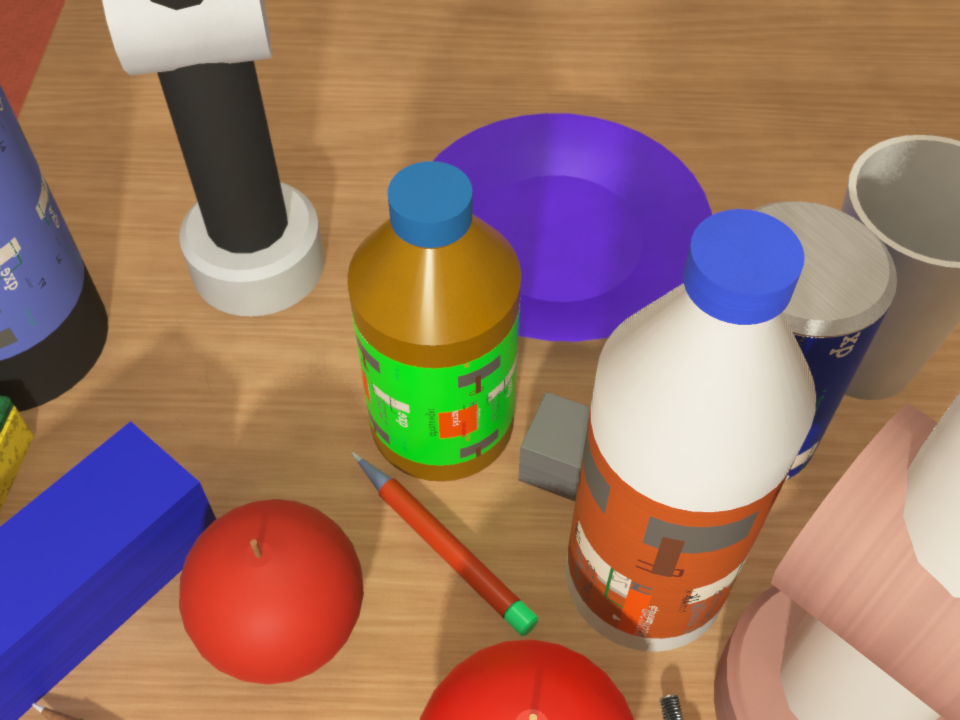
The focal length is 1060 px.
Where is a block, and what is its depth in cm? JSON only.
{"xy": [555, 446], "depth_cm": 45.5}
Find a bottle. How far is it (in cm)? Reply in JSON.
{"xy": [436, 327], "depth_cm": 39.1}
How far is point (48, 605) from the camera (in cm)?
39.7
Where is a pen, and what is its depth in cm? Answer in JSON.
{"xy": [451, 550], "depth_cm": 45.0}
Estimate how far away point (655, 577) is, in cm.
37.6
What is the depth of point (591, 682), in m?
0.362
